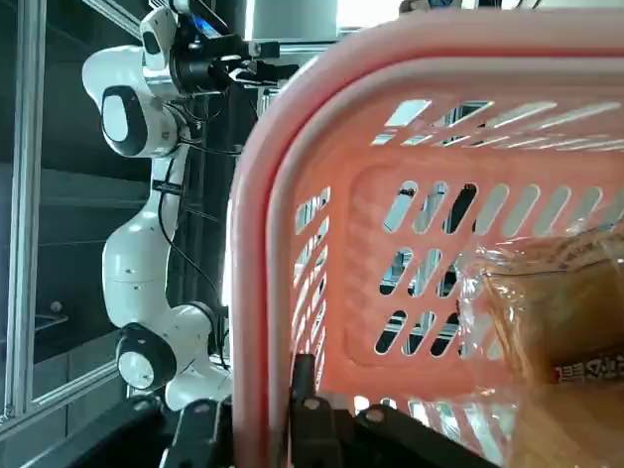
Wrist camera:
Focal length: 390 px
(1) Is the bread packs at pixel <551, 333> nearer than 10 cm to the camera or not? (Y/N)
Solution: N
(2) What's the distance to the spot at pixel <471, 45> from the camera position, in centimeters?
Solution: 8.8
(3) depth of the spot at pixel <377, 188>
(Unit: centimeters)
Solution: 25.3
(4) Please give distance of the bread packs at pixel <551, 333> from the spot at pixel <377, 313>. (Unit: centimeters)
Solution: 11.2
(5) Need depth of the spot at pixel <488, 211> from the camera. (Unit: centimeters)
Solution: 26.6
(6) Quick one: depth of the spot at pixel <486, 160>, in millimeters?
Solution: 245
